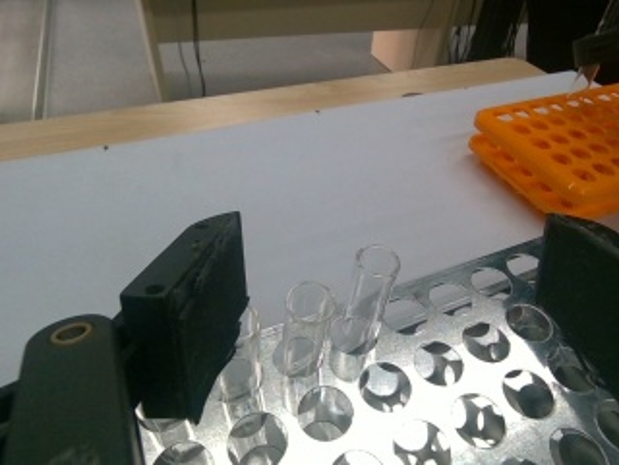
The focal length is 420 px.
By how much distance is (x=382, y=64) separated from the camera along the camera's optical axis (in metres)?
2.224

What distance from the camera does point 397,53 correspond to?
1994 millimetres

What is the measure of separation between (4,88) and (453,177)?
211.0 cm

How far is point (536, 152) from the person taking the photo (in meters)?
0.310

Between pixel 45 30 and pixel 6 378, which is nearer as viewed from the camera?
pixel 6 378

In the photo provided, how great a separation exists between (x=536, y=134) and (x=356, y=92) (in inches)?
9.78

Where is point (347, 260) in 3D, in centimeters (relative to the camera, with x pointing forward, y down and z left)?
(29.0, 1.9, -2.7)

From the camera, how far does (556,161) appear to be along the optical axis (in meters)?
0.303

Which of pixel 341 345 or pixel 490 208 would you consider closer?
pixel 341 345

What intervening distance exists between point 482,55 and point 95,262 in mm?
1514

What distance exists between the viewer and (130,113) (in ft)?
1.500

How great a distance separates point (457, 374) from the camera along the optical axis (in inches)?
5.96

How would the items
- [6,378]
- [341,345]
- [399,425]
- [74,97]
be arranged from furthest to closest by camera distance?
[74,97], [6,378], [341,345], [399,425]

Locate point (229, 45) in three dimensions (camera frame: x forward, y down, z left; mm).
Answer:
(2323, -1015, 429)

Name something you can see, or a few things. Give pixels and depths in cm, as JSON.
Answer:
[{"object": "metal rack", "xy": [478, 386], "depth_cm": 14.7}]

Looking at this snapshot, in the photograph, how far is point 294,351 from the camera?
15.4 cm

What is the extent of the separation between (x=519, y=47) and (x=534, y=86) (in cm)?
108.4

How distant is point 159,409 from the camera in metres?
0.074
